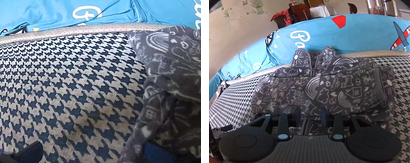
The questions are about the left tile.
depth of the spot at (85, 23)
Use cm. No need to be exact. 40cm
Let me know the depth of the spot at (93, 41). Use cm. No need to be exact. 33cm
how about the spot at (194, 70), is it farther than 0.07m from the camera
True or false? true
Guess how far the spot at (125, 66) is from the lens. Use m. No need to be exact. 0.25m
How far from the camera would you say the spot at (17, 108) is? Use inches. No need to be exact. 9in
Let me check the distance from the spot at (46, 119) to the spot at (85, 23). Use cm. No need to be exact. 29cm
